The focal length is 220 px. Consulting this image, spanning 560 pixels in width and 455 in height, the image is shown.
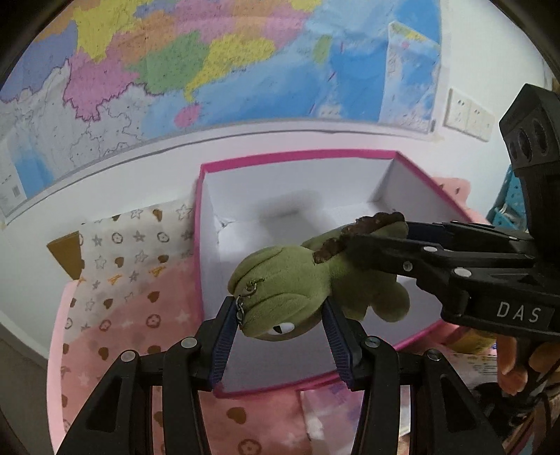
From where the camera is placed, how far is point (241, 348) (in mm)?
197

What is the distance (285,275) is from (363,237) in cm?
4.5

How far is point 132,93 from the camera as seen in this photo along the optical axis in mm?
163

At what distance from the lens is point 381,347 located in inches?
2.69

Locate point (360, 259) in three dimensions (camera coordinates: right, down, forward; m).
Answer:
(0.043, 0.007, 0.111)

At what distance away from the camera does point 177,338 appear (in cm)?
20.2

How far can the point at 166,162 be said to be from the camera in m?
0.24

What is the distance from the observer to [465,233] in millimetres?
112

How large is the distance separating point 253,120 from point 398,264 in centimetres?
24.2

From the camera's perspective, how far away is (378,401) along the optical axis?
4.6 cm

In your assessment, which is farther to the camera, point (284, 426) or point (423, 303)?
point (423, 303)

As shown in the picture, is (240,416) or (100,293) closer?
(240,416)

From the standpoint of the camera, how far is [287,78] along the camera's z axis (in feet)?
0.68

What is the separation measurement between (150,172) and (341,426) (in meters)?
0.37

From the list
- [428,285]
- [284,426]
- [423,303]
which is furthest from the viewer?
[423,303]

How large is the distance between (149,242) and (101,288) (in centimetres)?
10.9

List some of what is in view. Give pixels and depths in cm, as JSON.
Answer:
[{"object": "green plush toy", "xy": [280, 277], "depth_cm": 10.9}, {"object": "pink patterned blanket", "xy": [116, 315], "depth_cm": 21.0}]

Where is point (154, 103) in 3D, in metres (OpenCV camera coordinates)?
(-0.152, -0.172, 0.183)
